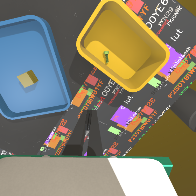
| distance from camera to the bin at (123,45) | 25.9 cm |
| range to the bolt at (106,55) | 26.1 cm |
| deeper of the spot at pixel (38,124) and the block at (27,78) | The spot at pixel (38,124) |
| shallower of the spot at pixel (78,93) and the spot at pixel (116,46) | The spot at pixel (116,46) |
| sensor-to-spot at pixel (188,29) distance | 25.1 cm |
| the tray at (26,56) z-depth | 26.7 cm |
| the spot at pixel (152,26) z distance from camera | 24.8 cm |
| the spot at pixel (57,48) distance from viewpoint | 26.3 cm |
